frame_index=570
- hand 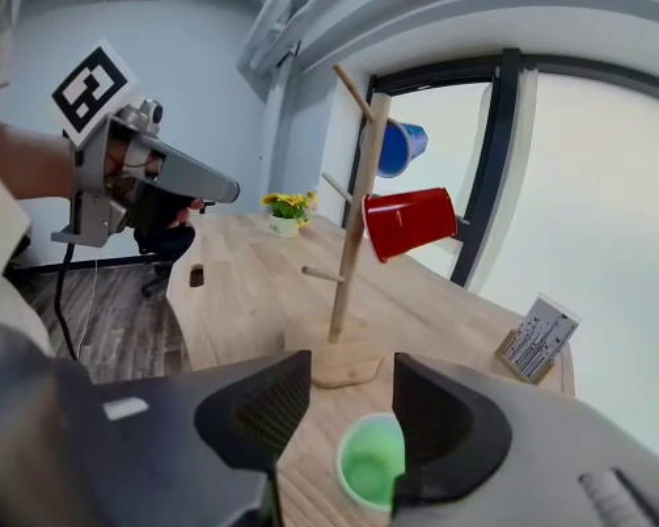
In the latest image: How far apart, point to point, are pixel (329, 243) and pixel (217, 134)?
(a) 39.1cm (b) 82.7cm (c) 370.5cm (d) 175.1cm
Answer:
(d)
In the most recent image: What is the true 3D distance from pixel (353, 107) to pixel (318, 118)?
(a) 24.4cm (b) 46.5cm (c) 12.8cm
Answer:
(a)
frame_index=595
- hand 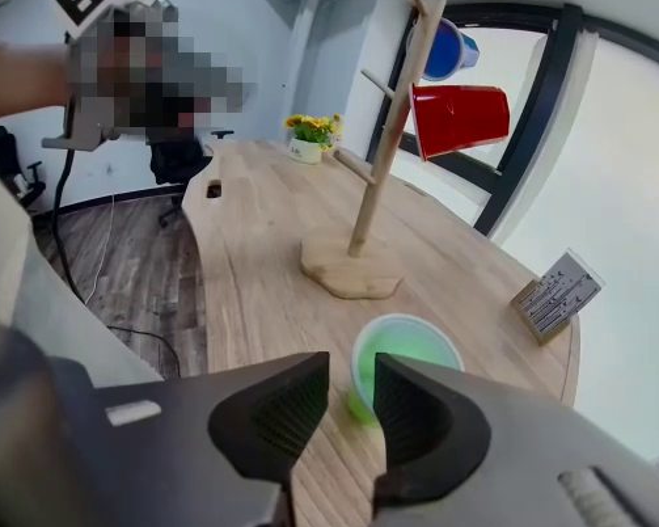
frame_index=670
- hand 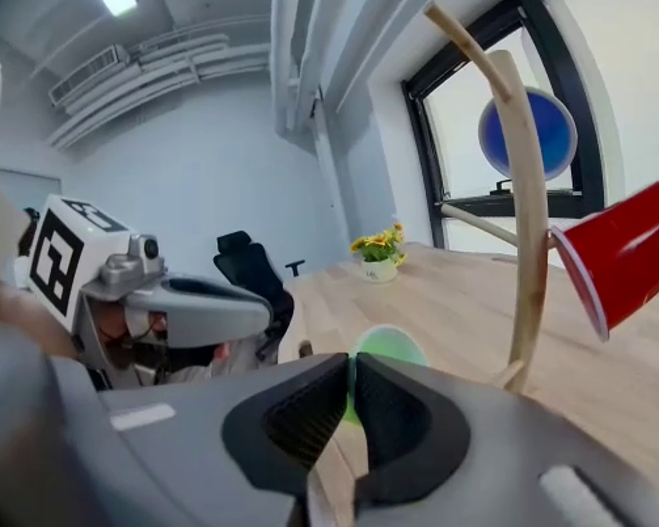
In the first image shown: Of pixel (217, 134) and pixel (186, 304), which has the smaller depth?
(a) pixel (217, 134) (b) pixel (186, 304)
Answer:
(b)
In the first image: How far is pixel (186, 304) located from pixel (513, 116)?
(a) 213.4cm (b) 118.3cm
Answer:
(b)
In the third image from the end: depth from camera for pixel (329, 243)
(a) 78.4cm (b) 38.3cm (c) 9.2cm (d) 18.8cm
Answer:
(a)
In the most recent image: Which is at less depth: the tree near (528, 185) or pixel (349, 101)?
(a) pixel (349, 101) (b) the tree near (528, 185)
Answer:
(b)
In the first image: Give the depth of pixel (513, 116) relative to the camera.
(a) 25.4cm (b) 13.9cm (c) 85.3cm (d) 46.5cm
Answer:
(d)
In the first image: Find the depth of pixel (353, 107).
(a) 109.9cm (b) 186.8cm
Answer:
(a)
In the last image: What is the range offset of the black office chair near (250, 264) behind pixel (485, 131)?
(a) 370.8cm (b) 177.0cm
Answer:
(b)
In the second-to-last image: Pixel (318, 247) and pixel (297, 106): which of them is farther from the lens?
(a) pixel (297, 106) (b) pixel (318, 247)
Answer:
(a)
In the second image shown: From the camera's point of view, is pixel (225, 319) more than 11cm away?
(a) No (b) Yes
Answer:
(b)
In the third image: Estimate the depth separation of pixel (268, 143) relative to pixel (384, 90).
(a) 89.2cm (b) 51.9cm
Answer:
(a)
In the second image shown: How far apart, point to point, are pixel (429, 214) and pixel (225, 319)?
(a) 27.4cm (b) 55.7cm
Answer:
(b)
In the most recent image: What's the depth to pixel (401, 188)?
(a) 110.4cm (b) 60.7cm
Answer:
(a)
